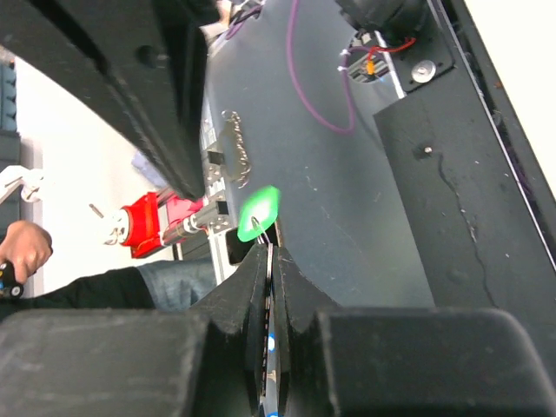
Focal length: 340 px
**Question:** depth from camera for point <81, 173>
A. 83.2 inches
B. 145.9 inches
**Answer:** A

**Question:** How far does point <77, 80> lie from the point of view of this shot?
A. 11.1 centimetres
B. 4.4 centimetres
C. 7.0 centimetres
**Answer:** A

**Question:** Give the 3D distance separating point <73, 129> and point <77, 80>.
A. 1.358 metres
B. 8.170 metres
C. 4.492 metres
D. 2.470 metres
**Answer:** D

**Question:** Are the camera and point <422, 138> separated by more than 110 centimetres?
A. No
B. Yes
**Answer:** A

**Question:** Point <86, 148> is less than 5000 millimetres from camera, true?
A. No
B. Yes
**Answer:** B

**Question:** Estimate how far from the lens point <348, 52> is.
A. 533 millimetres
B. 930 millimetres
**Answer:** A

